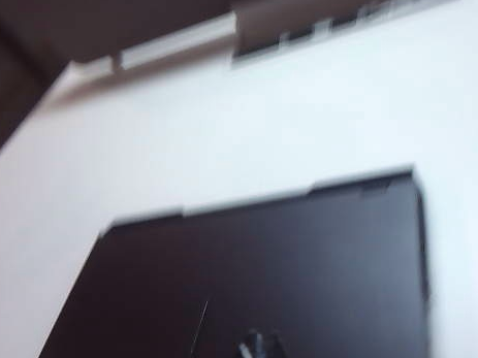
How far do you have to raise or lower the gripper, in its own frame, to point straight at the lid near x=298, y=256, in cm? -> down by 20.0
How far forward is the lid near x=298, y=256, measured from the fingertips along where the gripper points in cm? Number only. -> 22.8
